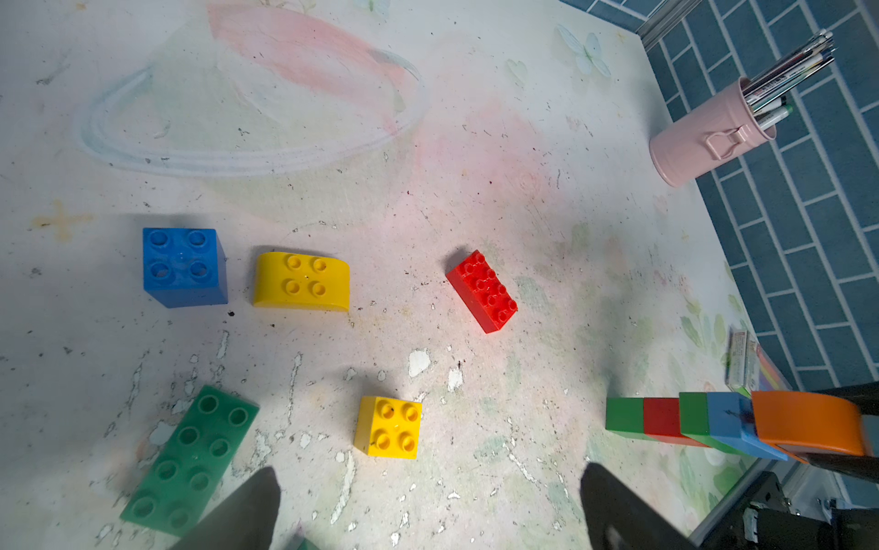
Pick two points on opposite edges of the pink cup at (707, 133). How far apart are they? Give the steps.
Actual size ~ 8.9 cm
Opposite edges: (694, 109), (724, 163)
Size in the image = sqrt((724 - 694)**2 + (163 - 109)**2) = 62 px
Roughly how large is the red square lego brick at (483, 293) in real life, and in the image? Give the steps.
Actual size ~ 6.2 cm
Opposite edges: (461, 262), (505, 323)
Size in the image = sqrt((505 - 461)**2 + (323 - 262)**2) = 75 px
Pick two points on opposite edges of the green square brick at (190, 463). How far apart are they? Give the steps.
Actual size ~ 3.1 cm
Opposite edges: (164, 446), (218, 481)
Size in the image = sqrt((218 - 164)**2 + (481 - 446)**2) = 64 px
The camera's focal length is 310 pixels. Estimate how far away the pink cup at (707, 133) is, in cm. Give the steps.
Distance from the camera = focal length * actual size / size in the image = 310 * 8.9 / 62 = 44.5 cm
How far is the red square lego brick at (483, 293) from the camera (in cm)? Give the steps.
Distance from the camera = focal length * actual size / size in the image = 310 * 6.2 / 75 = 25.6 cm
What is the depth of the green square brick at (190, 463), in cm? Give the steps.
Distance from the camera = focal length * actual size / size in the image = 310 * 3.1 / 64 = 15.0 cm
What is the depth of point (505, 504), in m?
0.250
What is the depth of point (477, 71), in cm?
36.8
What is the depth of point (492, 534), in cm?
24.0
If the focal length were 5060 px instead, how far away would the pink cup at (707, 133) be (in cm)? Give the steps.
Distance from the camera = focal length * actual size / size in the image = 5060 * 8.9 / 62 = 726.4 cm
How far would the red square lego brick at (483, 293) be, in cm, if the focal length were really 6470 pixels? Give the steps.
Distance from the camera = focal length * actual size / size in the image = 6470 * 6.2 / 75 = 534.9 cm
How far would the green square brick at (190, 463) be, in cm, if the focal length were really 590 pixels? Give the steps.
Distance from the camera = focal length * actual size / size in the image = 590 * 3.1 / 64 = 28.6 cm
